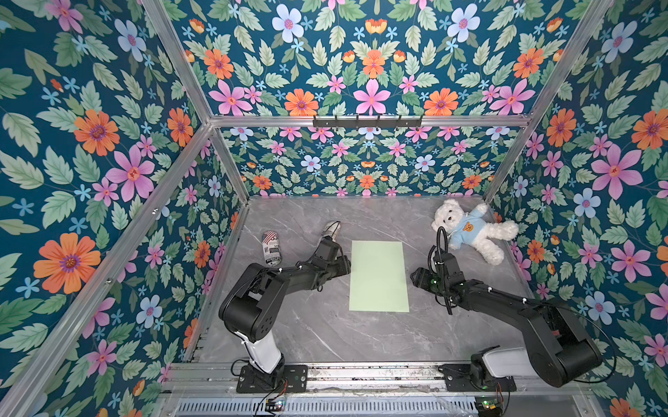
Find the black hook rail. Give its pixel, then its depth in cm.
(400, 123), 93.1 cm
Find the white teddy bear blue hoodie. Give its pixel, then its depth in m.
(461, 226), 1.029 m
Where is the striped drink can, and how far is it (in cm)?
(272, 254), 99.0 cm
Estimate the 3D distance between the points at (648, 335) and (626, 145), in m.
0.460
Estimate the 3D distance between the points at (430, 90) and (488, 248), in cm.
61.7
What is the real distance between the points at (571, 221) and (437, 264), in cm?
46.7
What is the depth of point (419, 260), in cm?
101.1
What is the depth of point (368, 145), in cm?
105.3
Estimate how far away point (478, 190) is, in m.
1.249
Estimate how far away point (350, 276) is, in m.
0.967
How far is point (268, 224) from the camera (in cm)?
113.9
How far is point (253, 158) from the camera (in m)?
1.094
